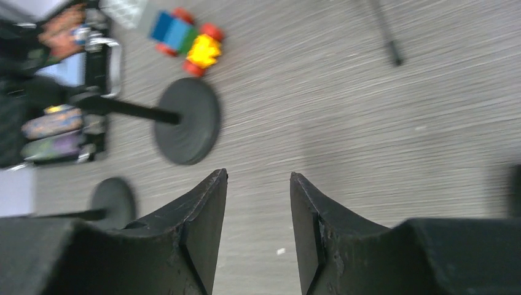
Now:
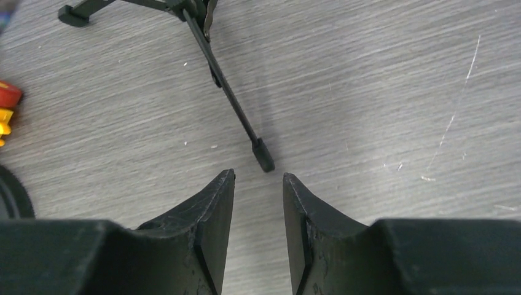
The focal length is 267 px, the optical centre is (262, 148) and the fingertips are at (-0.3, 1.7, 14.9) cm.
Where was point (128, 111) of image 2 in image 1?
[290, 37]
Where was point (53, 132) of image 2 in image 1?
[239, 58]
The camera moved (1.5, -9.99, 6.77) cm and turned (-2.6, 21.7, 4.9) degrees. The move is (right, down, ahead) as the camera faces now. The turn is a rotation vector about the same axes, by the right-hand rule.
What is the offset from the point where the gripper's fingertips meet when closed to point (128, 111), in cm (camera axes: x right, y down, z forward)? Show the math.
Match in image 1: (290, 37)
Lens distortion: small
Corrected for the turn = (290, 37) rotated by (2.6, -21.7, -4.9) degrees = (175, 20)
Disparity in y = 20 − 111 = -91 px
Pixels from centre = 20 − 148 = -128 px
Depth = (focal length × move down − pixels from centre × move ahead) / disparity = (267 × (-9.99) − (-128) × 6.77) / (-91) = (-2667.33 − (-866.56)) / (-91) = -1800.77 / (-91) = 19.8 cm
Right of the camera = (x − centre x) × depth / focal length = (128 − 262) × 19.8 / 267 = -9.9 cm
Down from the camera = (y − centre y) × depth / focal length = (111 − 148) × 19.8 / 267 = -2.7 cm
Offset = (right, down, depth) − fingertips = (-9.9, -2.7, 19.8) − (-0.3, 1.7, 14.9) = (-9.6, -4.4, 4.9) cm
If I closed now, would that point be between the fingertips? no
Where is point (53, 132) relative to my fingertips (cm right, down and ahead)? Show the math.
Match in image 1: (239, 58)
Lens distortion: small
Corrected for the turn = (239, 58) rotated by (2.6, -21.7, -4.9) degrees = (117, 40)
Disparity in y = 40 − 132 = -92 px
Pixels from centre = 40 − 148 = -108 px
Depth = (focal length × move down − pixels from centre × move ahead) / disparity = (267 × (-9.99) − (-108) × 6.77) / (-92) = (-2667.33 − (-731.16)) / (-92) = -1936.17 / (-92) = 21.0 cm
Right of the camera ≈ -16.7 cm
Down from the camera ≈ -1.3 cm
Offset = (right, down, depth) − fingertips = (-16.7, -1.3, 21.0) − (-0.3, 1.7, 14.9) = (-16.4, -3.0, 6.1) cm
If I closed now, would that point be between the fingertips? no
